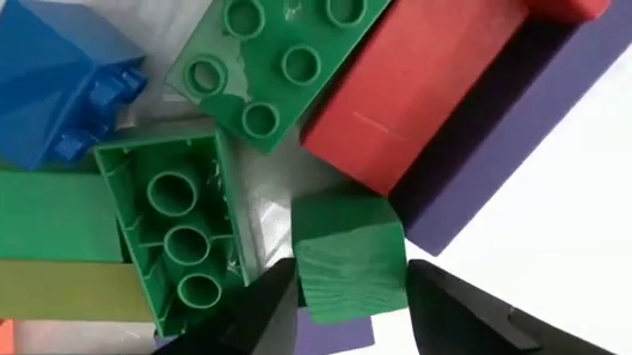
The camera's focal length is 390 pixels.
The direction from the small green block @ <348, 269> to the blue block @ <37, 78> in the image: down or up? -> up
In image coordinates, is the purple bar @ <527, 121> located right or left of the blue block @ <37, 78>? -> right
Does the small green block @ <348, 269> measure more than 1.5 cm in width? True or false? -> True
In the picture, is the purple bar @ <527, 121> further left or further right than the small green block @ <348, 269>? -> right
Compared with the purple bar @ <527, 121>, which side is the red bar @ <407, 90> on in the image, left or right? -> left
Which direction in the image, down or up, should the small green block @ <348, 269> be moved toward the purple bar @ <527, 121>? -> up
